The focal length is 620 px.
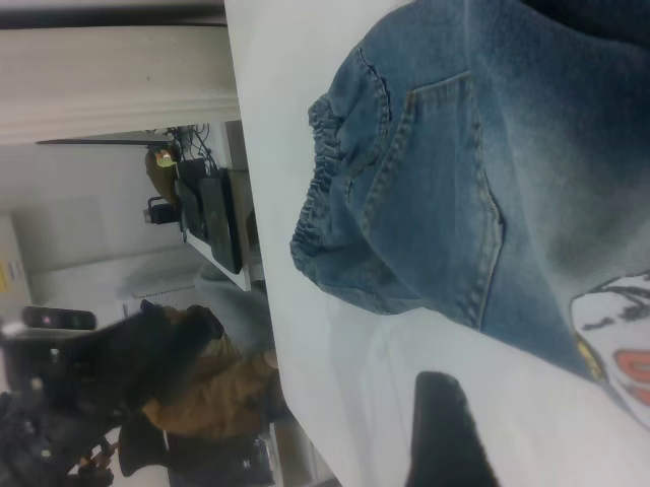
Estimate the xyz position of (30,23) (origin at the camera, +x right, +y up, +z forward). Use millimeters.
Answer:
(-350, 274, 757)

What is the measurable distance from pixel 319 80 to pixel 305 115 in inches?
2.19

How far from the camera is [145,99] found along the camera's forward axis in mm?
822

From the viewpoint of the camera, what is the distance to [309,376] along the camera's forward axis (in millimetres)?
751

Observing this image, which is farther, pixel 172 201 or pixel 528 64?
pixel 172 201

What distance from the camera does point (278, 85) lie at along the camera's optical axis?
0.626m

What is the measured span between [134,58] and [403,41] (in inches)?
23.47

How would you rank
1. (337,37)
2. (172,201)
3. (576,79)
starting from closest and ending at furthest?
(576,79), (337,37), (172,201)

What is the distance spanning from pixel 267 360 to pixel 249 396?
0.138 metres

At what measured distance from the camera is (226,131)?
1468 mm

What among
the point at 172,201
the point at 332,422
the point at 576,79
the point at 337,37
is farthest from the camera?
the point at 172,201

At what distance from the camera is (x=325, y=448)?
2.452ft

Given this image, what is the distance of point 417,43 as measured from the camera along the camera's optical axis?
0.295 meters

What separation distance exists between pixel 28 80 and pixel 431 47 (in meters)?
0.620

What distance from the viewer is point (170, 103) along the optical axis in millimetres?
842

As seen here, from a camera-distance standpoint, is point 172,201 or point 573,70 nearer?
point 573,70

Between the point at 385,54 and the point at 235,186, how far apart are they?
48.03 inches

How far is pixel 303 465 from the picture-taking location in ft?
10.367

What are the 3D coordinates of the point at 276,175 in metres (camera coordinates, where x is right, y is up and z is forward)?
(-0.048, 0.084, 0.702)

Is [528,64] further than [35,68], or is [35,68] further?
[35,68]

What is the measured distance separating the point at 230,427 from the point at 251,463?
1.037m

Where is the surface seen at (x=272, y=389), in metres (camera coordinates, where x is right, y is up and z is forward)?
(-0.166, -0.503, 2.209)

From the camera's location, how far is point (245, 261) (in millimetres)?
1568
